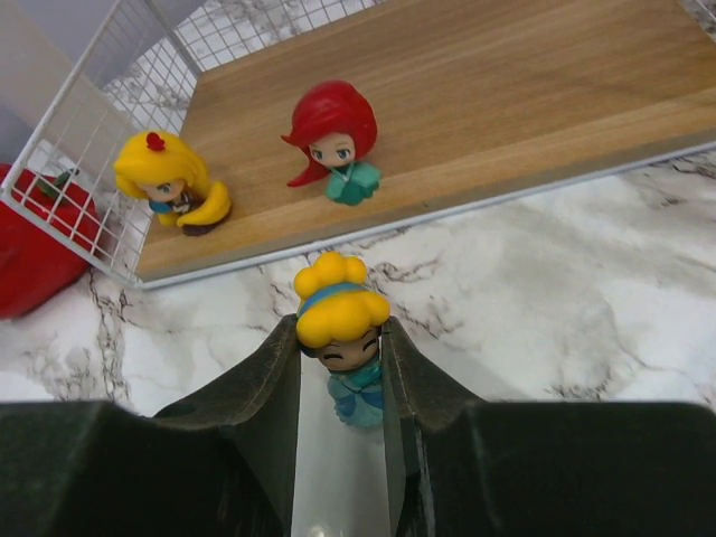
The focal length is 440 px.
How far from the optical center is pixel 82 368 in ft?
0.758

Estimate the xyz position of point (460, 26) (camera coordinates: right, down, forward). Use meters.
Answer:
(0.058, -0.142, 0.253)

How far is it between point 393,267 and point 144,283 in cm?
13.9

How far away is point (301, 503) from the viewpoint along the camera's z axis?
0.155 m

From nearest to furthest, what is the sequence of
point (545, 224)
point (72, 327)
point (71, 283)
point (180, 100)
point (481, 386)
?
point (481, 386), point (545, 224), point (72, 327), point (71, 283), point (180, 100)

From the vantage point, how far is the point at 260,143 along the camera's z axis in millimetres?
258

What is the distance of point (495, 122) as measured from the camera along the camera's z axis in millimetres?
202

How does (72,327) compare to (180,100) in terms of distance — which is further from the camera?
(180,100)

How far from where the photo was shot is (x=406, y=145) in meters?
0.213

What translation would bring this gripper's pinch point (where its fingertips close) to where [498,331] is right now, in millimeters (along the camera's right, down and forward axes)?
(57, 3, 14)

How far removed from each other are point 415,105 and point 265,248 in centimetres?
10.7

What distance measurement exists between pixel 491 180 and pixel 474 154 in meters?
0.018

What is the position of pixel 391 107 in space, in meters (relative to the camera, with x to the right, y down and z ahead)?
(0.016, -0.087, 0.234)

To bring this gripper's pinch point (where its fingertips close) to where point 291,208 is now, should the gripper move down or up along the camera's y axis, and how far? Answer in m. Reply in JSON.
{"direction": "up", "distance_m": 0.051}

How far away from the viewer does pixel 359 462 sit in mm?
156

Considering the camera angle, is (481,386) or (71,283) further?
(71,283)

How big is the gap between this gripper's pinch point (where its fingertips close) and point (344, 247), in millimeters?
69

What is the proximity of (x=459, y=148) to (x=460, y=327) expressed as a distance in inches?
3.32

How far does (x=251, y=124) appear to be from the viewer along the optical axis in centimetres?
27.3

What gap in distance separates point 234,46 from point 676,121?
0.335 meters

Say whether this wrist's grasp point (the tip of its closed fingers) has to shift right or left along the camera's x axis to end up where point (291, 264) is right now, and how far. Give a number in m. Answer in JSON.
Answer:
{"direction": "left", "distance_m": 0.028}

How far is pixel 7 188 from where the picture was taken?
182 mm

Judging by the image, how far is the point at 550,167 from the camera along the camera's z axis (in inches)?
7.01

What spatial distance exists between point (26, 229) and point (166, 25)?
0.179 metres

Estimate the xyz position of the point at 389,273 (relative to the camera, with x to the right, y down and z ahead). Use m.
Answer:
(0.013, 0.001, 0.194)

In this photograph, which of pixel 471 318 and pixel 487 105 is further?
pixel 487 105

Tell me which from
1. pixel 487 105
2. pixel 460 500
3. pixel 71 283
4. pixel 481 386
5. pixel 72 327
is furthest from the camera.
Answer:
pixel 71 283
